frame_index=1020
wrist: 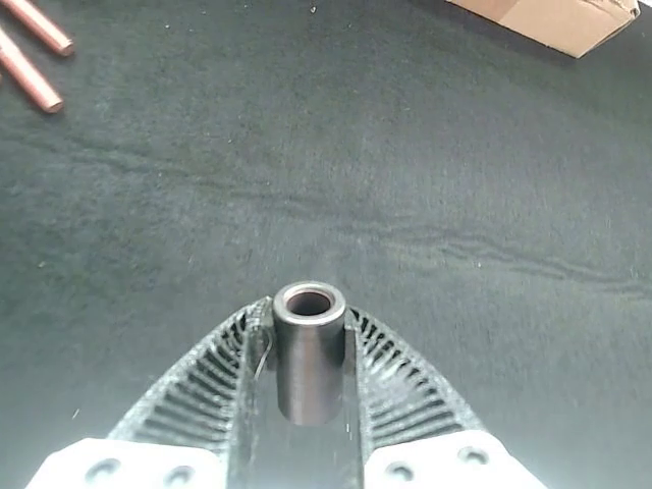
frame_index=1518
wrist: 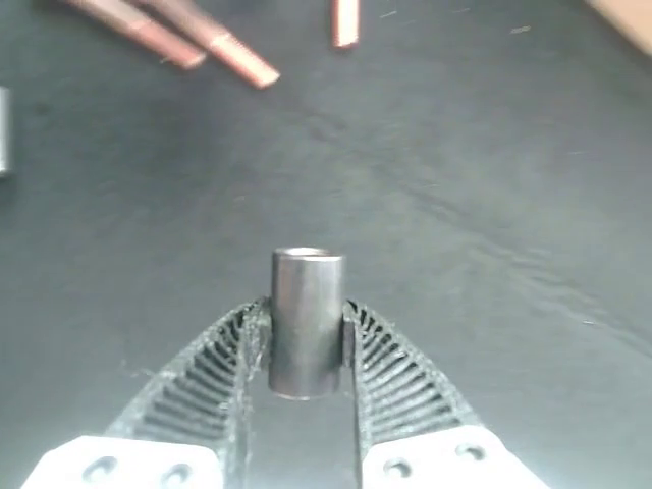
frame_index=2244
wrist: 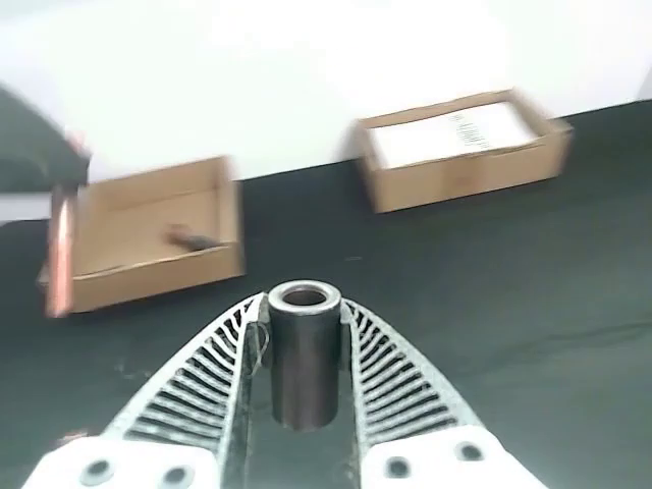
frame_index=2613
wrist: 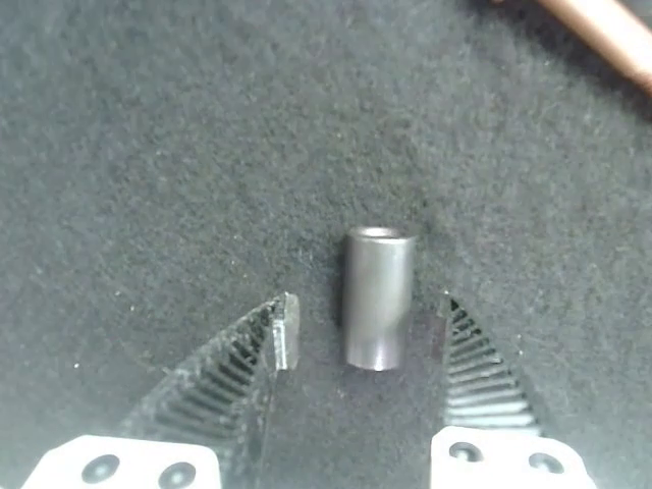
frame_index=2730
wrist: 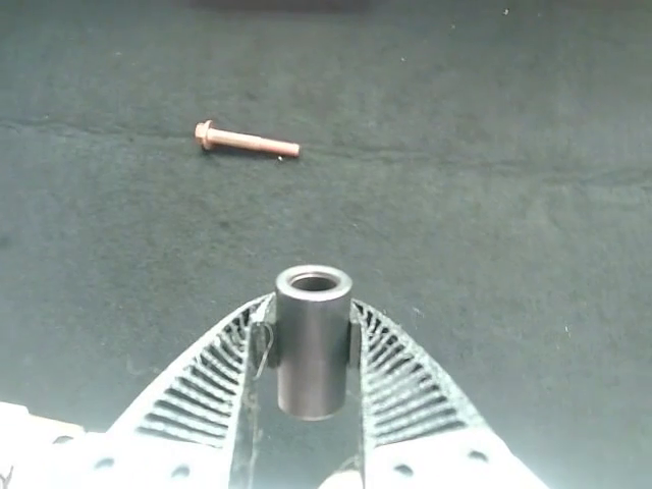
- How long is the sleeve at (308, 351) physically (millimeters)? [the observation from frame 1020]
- approximately 42 millimeters
